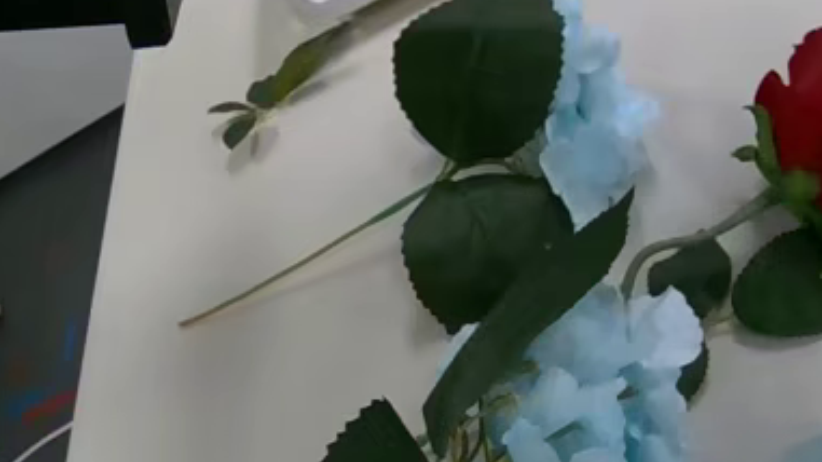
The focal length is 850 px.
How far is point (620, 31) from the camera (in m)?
0.518
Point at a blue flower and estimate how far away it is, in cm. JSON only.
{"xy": [592, 132], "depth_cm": 39.8}
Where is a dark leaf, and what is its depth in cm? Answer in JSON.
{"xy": [482, 74], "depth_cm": 41.7}
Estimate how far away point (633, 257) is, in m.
0.404
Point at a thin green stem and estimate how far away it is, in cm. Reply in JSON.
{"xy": [758, 204], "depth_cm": 37.2}
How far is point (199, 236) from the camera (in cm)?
62.1
